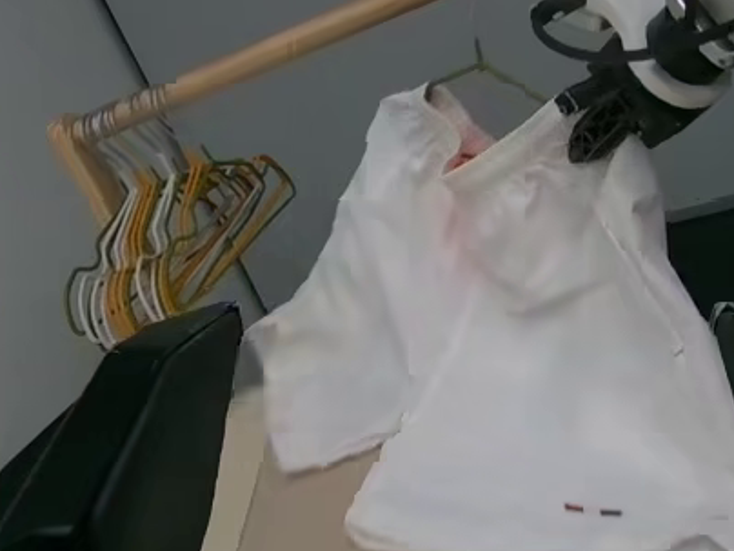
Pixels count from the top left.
Tell me by how much the surface at (217, 240) is farther from the camera than the surface at (662, 497). Use centimetres. Leave out the unit.
=> 34.1
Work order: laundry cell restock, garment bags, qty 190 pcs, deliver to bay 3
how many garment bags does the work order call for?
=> 190 pcs
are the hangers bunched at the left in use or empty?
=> empty
When you look at this photo, can you tell me which of the two, the surface at (231, 184) or the spot at (536, 344), is positioned farther away from the camera that took it?
=> surface at (231, 184)
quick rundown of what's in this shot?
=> A robot gripper is holding a white garment by a hanger, next to a wooden rail with a bunch of empty white, yellow and green hangers.
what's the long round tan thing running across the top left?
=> It's a wooden rail for hanging clothes.
